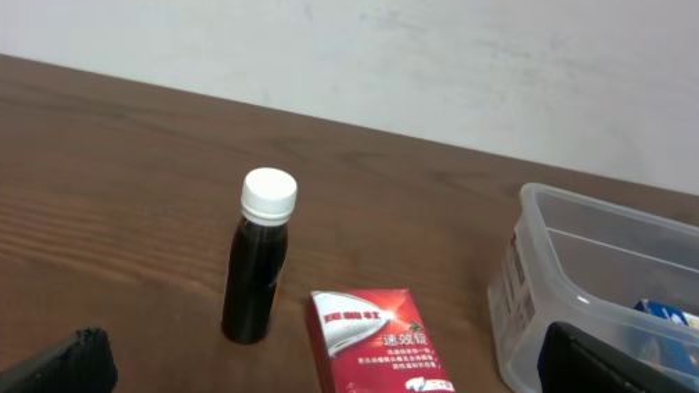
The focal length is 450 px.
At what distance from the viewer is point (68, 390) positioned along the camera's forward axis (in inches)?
3.02

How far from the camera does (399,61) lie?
0.557 meters

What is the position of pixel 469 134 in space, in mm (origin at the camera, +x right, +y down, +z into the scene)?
(160, -83, 614)

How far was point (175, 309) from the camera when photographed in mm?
297

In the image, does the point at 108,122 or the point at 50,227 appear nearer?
the point at 50,227

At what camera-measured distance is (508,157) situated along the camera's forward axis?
0.634 metres

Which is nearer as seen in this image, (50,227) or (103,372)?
(103,372)

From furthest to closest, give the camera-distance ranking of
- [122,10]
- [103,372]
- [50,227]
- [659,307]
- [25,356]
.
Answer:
[122,10], [659,307], [50,227], [25,356], [103,372]

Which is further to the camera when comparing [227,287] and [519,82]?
[519,82]

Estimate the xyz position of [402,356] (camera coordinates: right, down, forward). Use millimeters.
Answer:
(30, 94, 267)

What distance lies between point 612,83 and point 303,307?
49.4cm

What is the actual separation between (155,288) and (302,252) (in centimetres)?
12.0

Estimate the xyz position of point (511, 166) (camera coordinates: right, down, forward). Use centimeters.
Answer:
(21.5, -4.0, 61.8)

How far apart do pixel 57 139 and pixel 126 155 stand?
0.070 metres

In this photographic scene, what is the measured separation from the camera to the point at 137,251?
329mm

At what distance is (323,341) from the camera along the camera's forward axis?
270 millimetres

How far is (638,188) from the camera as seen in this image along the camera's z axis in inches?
25.76

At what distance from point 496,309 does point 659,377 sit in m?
0.305

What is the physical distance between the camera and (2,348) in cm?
24.1

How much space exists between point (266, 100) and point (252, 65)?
4.8cm

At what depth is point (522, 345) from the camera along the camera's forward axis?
0.975ft

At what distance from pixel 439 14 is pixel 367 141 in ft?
0.563

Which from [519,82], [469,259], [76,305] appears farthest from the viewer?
[519,82]
